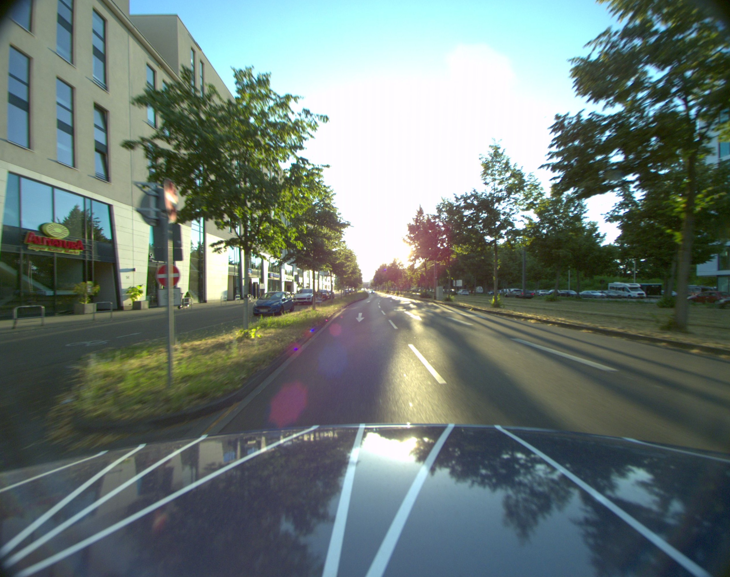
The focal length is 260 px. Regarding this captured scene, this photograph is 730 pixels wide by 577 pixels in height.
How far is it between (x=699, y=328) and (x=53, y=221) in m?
29.2

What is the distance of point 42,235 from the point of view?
13332 millimetres

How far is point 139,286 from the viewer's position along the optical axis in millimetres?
18298

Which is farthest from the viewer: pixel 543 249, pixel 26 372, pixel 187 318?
pixel 543 249

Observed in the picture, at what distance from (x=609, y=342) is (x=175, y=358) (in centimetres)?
1133

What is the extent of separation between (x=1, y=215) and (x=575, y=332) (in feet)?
79.1

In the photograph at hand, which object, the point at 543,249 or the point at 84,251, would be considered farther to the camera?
the point at 543,249

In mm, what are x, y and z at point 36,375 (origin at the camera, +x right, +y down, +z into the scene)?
(-6887, 1831, 5423)

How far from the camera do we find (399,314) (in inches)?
650

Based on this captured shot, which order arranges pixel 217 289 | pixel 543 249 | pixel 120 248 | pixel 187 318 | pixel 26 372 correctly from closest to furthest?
pixel 26 372
pixel 187 318
pixel 120 248
pixel 543 249
pixel 217 289

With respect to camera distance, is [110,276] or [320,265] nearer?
[320,265]

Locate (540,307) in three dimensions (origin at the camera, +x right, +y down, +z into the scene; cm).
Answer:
(1311, 145, 1977)

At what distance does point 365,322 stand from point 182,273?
19409 mm

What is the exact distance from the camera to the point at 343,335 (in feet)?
31.9

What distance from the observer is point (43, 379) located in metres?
5.10

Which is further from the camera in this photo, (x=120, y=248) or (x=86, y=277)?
(x=120, y=248)

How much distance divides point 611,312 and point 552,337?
11407 millimetres

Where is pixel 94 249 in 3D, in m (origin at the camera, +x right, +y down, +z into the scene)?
(-16.44, -2.39, 15.91)

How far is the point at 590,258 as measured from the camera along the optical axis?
3452 cm

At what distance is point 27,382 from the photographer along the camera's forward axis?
4.94m

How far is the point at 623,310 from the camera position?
17.0 meters

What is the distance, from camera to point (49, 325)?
11481 mm

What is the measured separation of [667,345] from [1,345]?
1844cm
